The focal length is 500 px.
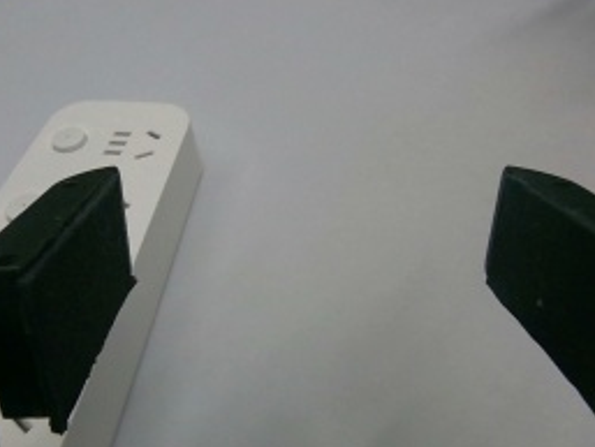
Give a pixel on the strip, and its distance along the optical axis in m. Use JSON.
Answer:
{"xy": [135, 174], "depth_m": 0.200}

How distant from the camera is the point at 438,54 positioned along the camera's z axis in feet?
1.06

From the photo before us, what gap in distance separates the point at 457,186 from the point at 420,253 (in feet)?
0.15

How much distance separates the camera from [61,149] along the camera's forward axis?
0.21 m

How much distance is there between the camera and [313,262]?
0.21m

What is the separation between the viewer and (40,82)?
0.31 meters

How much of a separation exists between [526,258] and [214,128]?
0.675ft

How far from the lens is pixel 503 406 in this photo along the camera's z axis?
0.17 m

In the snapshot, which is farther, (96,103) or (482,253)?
(96,103)

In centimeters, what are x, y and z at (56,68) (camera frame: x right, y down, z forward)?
(-15.7, -10.1, 31.9)

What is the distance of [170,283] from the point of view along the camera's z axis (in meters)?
0.20

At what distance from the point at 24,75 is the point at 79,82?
41 mm

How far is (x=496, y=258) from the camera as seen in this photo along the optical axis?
107 millimetres

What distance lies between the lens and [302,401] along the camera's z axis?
16.8 centimetres

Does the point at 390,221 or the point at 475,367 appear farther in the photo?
the point at 390,221

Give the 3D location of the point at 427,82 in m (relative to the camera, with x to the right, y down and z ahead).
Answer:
(0.076, -0.084, 0.301)

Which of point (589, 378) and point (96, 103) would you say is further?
point (96, 103)

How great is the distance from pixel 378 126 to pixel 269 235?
9.6 centimetres
